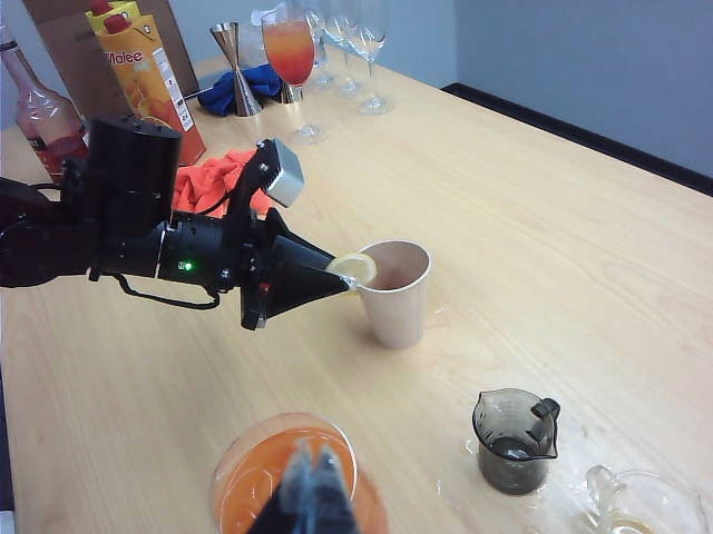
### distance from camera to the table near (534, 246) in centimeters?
59.9 centimetres.

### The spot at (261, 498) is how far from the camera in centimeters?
22.5 centimetres.

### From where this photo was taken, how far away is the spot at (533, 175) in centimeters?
71.1 centimetres.

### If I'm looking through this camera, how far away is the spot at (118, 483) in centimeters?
44.4 centimetres.

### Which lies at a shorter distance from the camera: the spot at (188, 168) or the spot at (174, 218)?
The spot at (174, 218).

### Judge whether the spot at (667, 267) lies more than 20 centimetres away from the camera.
Yes.

